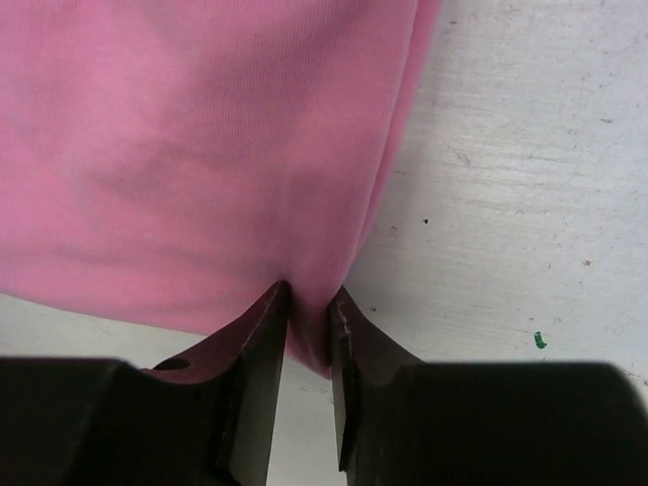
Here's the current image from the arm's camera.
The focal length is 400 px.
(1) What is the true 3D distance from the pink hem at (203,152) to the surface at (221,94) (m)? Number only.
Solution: 0.020
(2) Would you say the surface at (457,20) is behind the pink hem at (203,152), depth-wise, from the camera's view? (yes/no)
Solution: No.
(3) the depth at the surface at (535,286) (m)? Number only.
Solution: 0.133
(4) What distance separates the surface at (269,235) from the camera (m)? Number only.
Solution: 0.136
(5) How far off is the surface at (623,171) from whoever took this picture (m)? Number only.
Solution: 0.111
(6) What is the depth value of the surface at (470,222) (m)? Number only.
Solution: 0.126
